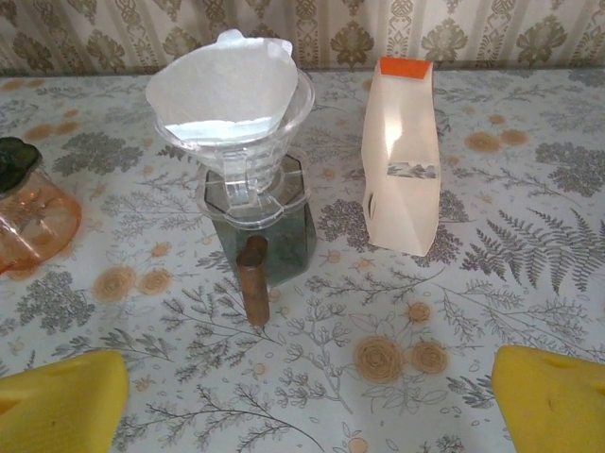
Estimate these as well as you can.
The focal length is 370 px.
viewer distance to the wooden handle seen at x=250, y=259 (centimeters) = 25.7
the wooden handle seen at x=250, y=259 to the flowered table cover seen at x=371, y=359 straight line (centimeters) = 13.2
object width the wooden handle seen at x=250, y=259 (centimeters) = 1.8
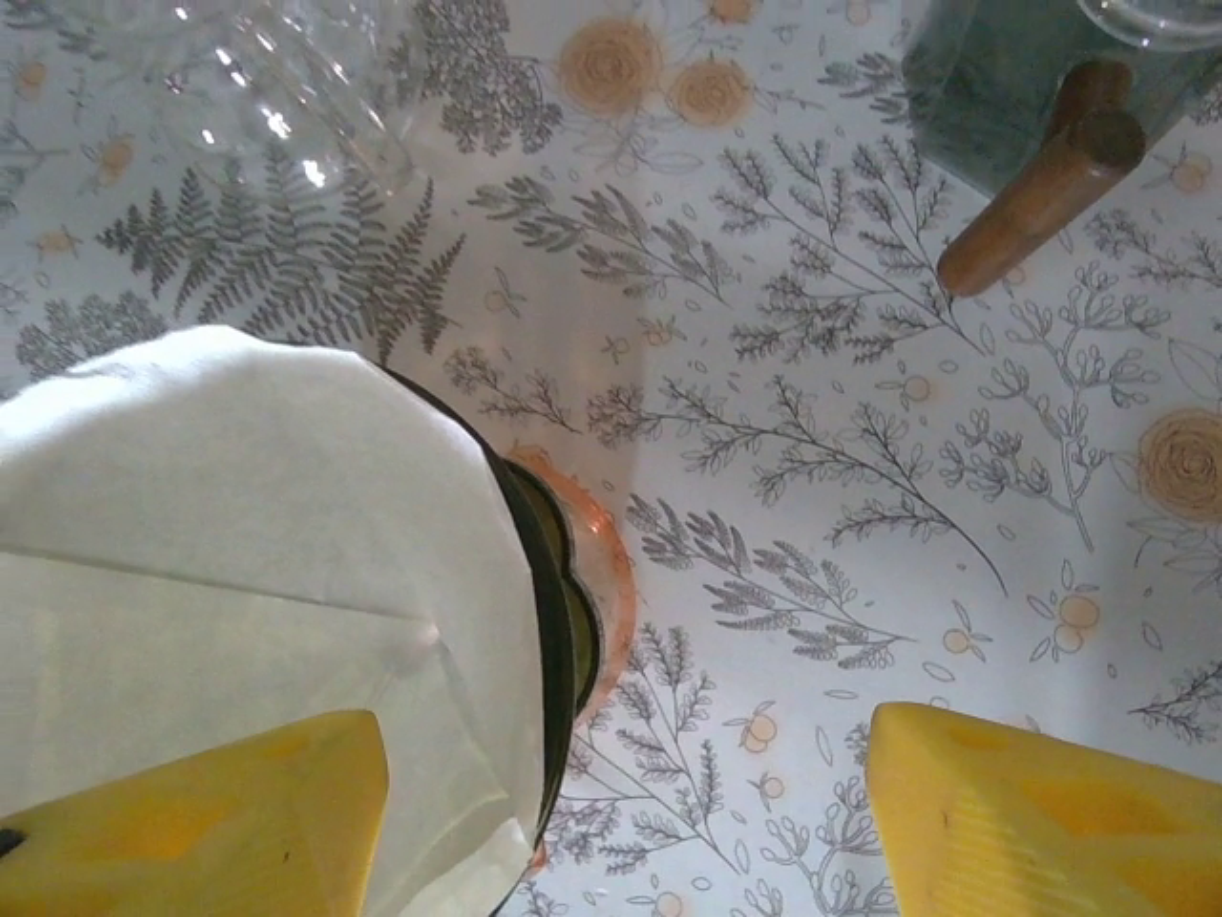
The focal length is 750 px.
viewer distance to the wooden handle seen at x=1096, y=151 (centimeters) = 17.9
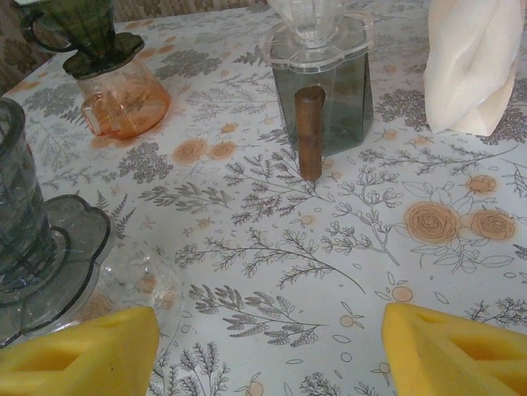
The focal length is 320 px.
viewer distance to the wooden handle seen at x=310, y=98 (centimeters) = 22.8
